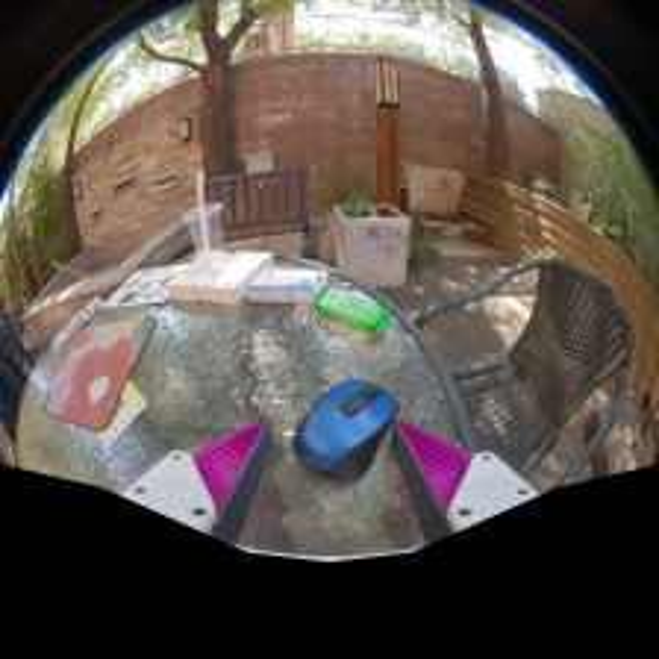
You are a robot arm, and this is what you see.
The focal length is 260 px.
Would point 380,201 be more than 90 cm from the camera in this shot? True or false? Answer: true
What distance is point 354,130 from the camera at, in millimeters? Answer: 2452 mm, roughly.
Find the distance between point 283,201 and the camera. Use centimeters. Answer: That's 98.8 cm.
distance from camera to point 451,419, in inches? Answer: Roughly 7.9 in from the viewpoint.
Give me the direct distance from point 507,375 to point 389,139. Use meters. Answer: About 1.840 m.
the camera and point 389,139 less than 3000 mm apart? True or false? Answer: true
